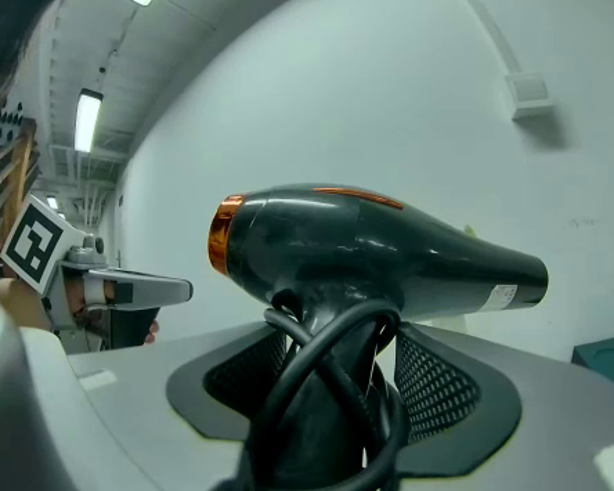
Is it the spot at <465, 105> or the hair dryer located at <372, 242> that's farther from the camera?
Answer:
the spot at <465, 105>
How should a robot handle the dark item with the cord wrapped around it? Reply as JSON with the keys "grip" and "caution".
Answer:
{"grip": "hold it firmly around the handle or main body", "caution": "keep the loose cord from snagging and do not drop it"}
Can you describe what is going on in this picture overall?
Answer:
A wide-angle view shows a dark appliance with orange trim and a looped cord in front of the camera's black gripper fingers. To the left, a hand is by a grey device with a black-and-white square marker on it. The room has pale walls and bright ceiling lights.
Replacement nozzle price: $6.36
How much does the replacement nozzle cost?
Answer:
The replacement nozzle costs $6.36.
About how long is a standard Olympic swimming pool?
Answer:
A standard Olympic swimming pool is 50 metres long.
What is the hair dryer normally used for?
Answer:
It is used to blow warm air to dry and style wet hair.
